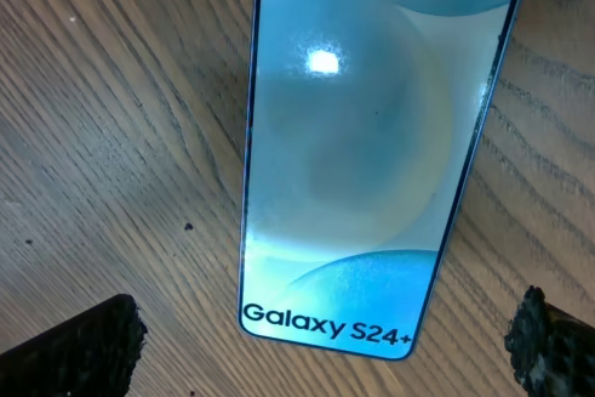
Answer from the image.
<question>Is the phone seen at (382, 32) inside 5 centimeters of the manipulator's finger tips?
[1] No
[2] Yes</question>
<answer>1</answer>
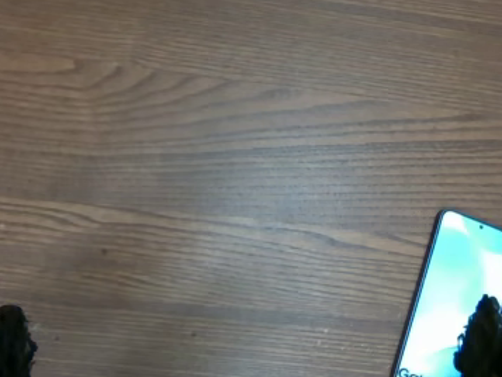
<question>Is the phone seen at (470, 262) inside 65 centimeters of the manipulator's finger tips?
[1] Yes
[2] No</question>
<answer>1</answer>
